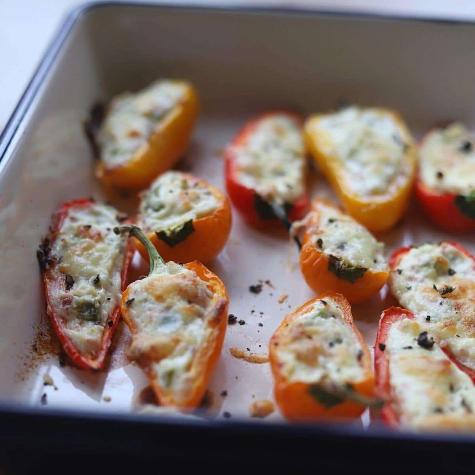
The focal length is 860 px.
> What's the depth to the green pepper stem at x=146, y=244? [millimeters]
336 mm
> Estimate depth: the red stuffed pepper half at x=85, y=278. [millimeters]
334 mm
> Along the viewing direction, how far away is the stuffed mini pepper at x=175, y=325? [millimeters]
305 mm
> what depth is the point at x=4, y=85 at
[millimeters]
449 mm
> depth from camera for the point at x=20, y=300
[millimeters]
324 mm
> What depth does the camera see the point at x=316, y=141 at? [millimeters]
400 mm
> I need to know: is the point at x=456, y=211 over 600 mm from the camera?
no
